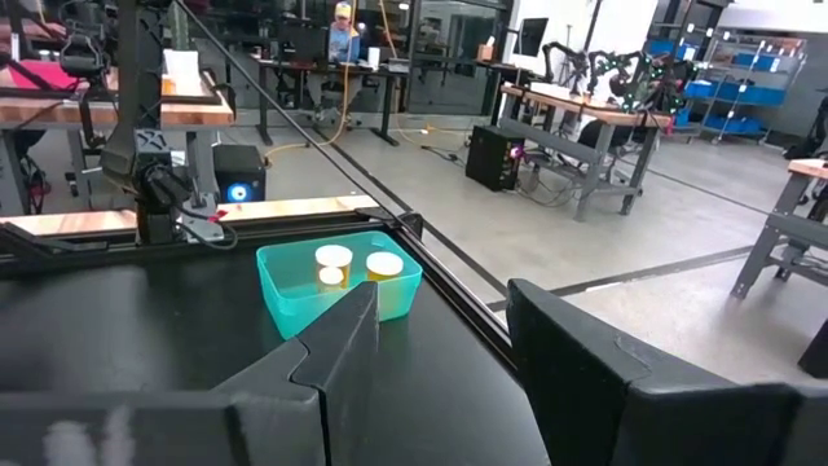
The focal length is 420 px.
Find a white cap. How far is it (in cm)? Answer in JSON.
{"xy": [383, 263], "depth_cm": 53.7}
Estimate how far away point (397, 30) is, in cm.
439.2
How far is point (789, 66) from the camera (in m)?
5.038
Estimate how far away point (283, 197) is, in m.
2.847
